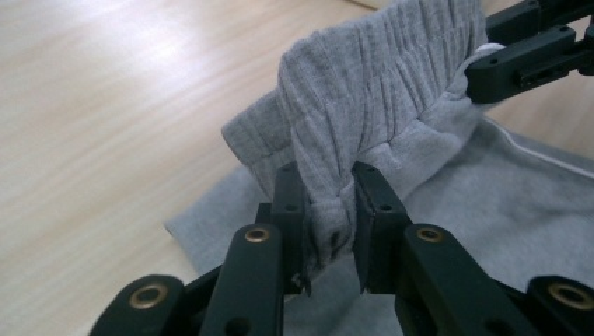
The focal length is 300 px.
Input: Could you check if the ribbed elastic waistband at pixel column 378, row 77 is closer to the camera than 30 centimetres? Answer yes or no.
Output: yes
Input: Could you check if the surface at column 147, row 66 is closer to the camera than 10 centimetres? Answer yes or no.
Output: no
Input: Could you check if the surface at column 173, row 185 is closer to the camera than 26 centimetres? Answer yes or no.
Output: yes
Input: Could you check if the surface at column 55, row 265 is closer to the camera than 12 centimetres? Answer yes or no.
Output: no
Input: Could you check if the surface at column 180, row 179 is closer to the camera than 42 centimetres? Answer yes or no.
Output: yes
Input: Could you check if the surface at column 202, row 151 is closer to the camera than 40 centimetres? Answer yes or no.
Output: yes
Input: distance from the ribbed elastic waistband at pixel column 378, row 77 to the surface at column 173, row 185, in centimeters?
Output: about 14.3 centimetres
